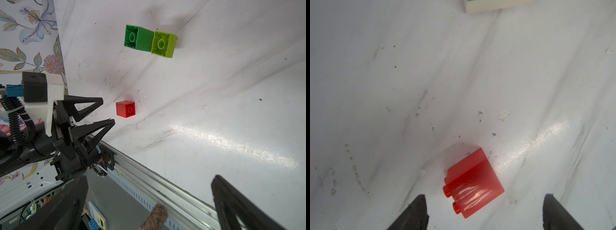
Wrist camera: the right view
Input: How much should the end effector move right or left, up or down, and forward or back to get to the cream brick near (x=497, y=5)? Report lengths in cm.
Output: Right: 1.0 centimetres, up: 10.0 centimetres and forward: 11.1 centimetres.
Input: Looking down from my wrist, is the red brick near (x=472, y=184) off to my left? (Y/N)
Output: Y.
Input: depth of the red brick near (x=472, y=184)
Report lengths in cm.
Output: 13.0 centimetres.
